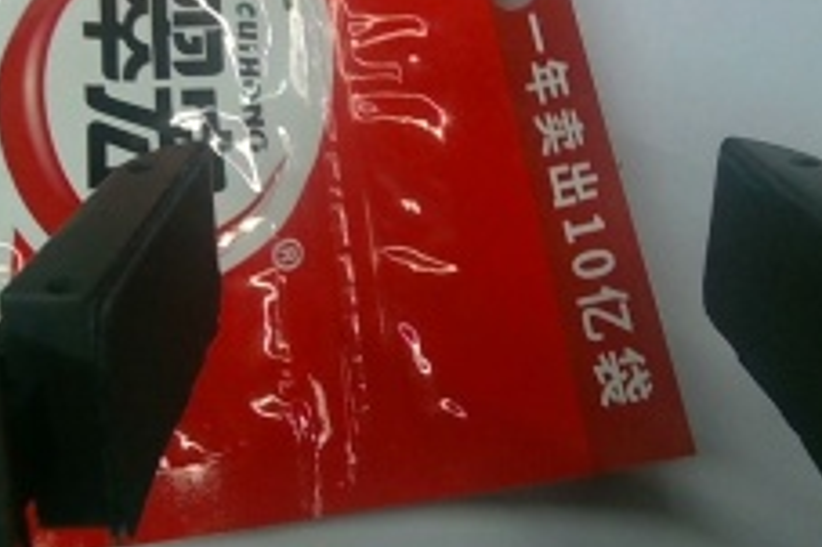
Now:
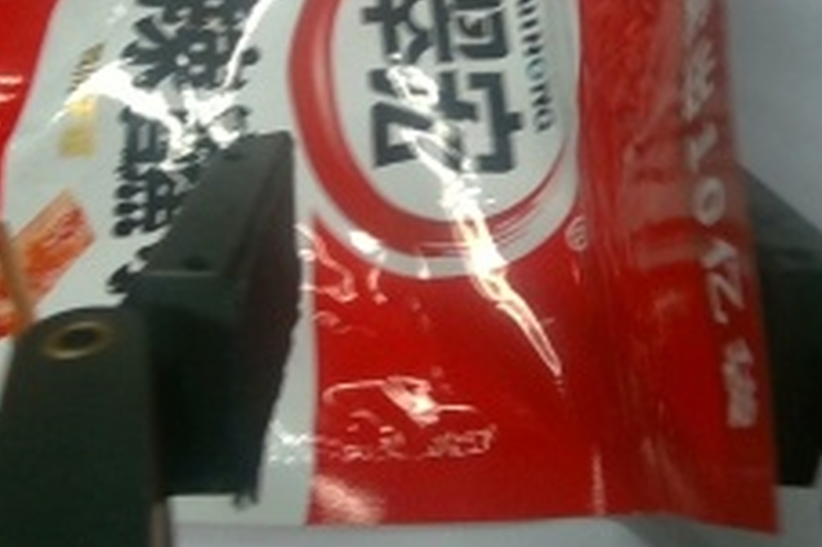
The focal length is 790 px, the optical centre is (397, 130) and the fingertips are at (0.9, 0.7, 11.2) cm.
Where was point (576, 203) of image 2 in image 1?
[288, 224]
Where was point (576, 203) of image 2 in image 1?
[288, 224]
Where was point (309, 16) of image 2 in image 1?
[27, 28]
